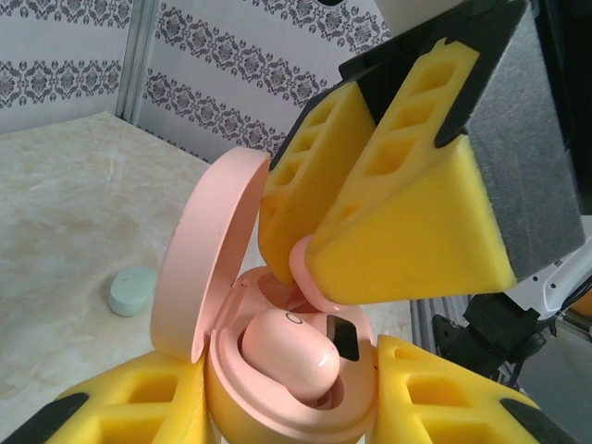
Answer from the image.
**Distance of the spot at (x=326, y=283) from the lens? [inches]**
3.1 in.

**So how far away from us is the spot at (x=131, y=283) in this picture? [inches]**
15.4 in.

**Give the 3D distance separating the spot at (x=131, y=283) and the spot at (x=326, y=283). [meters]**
0.362 m.

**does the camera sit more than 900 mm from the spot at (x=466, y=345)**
No.

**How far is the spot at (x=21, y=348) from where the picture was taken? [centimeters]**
31.5 cm.

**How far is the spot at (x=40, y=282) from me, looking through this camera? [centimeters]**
37.5 cm.

